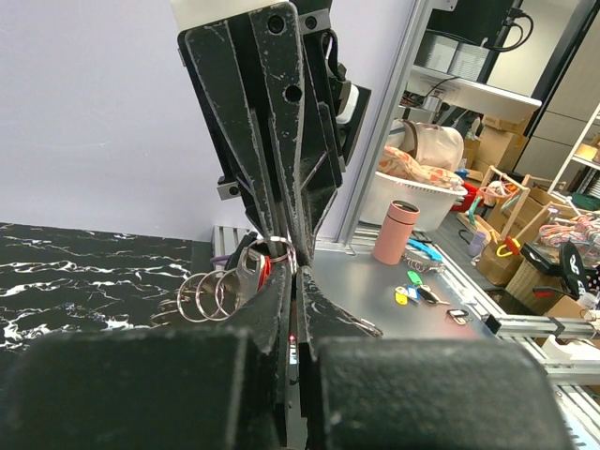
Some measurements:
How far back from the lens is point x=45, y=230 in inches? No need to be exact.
about 25 inches
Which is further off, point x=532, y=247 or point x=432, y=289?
point x=532, y=247
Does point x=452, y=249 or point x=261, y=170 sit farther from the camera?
point x=452, y=249
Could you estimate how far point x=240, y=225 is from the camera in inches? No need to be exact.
about 31 inches
